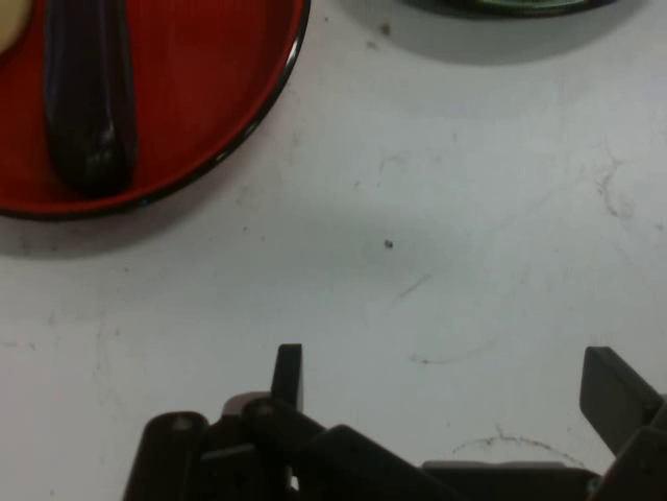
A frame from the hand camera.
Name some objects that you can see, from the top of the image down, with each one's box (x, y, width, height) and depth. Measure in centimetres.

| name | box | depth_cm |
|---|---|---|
| red plate | [0, 0, 311, 220] | 34.4 |
| dark purple eggplant | [44, 0, 94, 197] | 30.7 |

